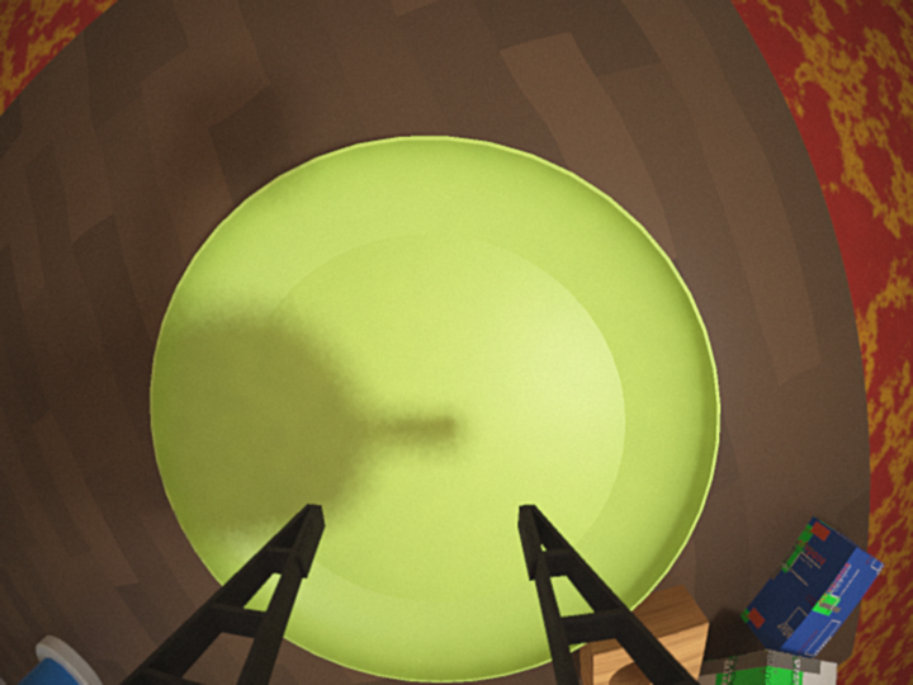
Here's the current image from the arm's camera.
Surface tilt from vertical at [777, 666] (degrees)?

40

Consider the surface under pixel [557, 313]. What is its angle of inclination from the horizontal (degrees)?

0

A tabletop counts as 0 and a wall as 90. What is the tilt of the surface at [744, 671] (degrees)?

90

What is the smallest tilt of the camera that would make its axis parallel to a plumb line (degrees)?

7

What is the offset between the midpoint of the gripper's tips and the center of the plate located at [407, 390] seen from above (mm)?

4

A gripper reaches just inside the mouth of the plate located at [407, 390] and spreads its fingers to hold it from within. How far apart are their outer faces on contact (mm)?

269

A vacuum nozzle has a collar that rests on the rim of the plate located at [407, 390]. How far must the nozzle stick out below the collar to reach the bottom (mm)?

32

